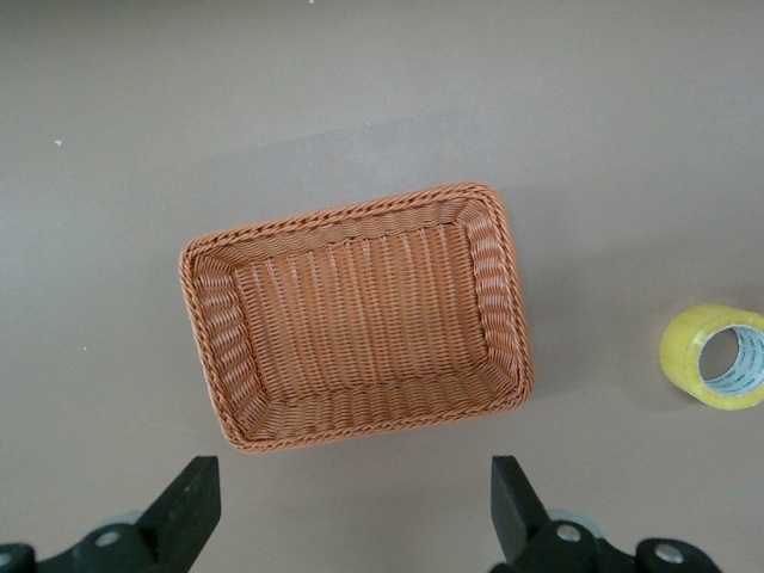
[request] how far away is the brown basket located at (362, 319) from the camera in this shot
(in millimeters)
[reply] 540 millimeters
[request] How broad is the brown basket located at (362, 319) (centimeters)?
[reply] 33.9 centimeters
